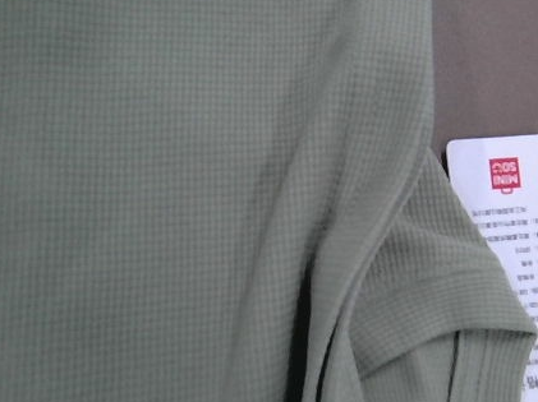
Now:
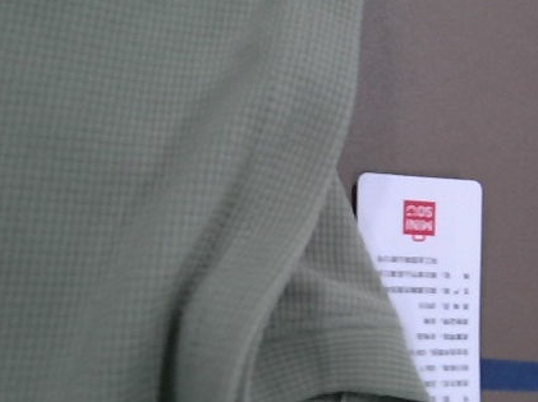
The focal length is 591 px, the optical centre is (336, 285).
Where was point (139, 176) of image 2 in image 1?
[268, 168]
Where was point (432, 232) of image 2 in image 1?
[518, 185]
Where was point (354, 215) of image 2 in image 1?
[448, 177]
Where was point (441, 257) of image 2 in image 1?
[529, 205]
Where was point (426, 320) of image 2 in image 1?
[523, 263]
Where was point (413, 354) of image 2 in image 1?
[516, 293]
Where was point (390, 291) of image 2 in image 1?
[488, 240]
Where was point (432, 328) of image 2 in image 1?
[530, 269]
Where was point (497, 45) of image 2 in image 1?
out of view
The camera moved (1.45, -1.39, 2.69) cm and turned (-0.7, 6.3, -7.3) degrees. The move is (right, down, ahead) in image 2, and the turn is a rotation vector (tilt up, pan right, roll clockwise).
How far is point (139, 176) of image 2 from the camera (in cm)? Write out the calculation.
In image 1: (268, 168)
Lens distortion: small
Corrected for the turn = (268, 168) rotated by (0.7, -6.3, 7.3) degrees = (217, 146)
Disparity in x = 217 − 139 = 78 px
Pixels from centre = 217 − 336 = -119 px
Depth = (focal length × move right − pixels from centre × move ahead) / disparity = (591 × 1.45 − (-119) × 2.69) / 78 = (856.95 − (-320.11)) / 78 = 1177.06 / 78 = 15.1 cm
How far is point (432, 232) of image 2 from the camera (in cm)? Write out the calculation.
In image 1: (518, 185)
Lens distortion: small
Corrected for the turn = (518, 185) rotated by (0.7, -6.3, 7.3) degrees = (461, 200)
Disparity in y = 200 − 232 = -32 px
Pixels from centre = 200 − 285 = -85 px
Depth = (focal length × move down − pixels from centre × move ahead) / disparity = (591 × (-1.39) − (-85) × 2.69) / (-32) = (-821.49 − (-228.65)) / (-32) = -592.84 / (-32) = 18.5 cm
